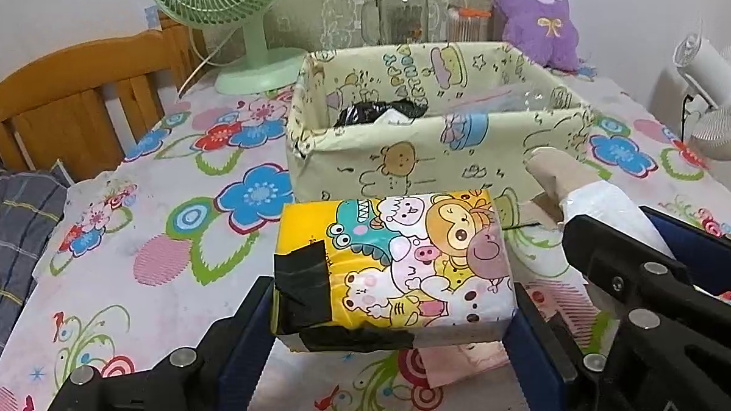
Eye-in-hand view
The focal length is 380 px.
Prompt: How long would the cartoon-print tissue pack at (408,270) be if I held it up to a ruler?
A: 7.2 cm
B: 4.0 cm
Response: A

